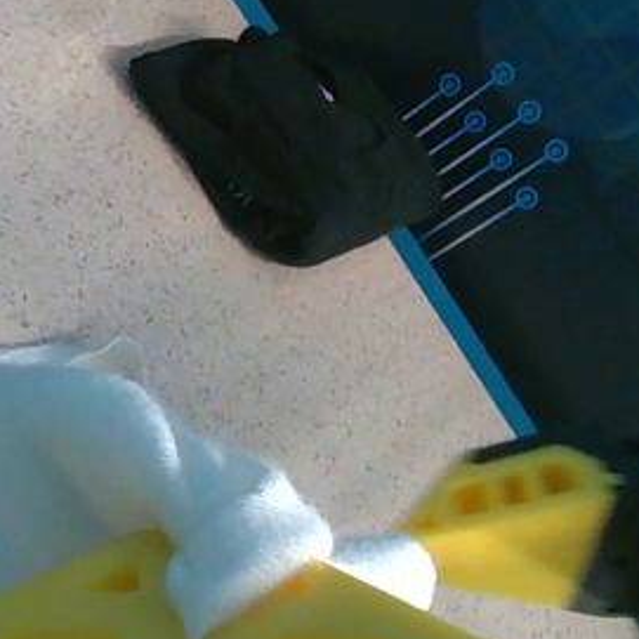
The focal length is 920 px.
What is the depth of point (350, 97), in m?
0.69
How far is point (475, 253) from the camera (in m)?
0.76
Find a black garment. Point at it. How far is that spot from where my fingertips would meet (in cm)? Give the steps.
Where the fingertips would meet: pixel (196, 586), depth ~ 9.3 cm
Black garment: pixel (307, 161), depth ~ 56.5 cm
Forward = object depth - fingertip depth = 56.5 - 9.3 = 47.2 cm
Right of the fingertips ~ 7.5 cm
Down from the fingertips ~ -8.8 cm
Total distance = sqrt(forward**2 + right**2 + down**2) = sqrt(47.2**2 + 7.5**2 + (-8.8)**2) = 48.6 cm
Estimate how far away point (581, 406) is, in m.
0.73
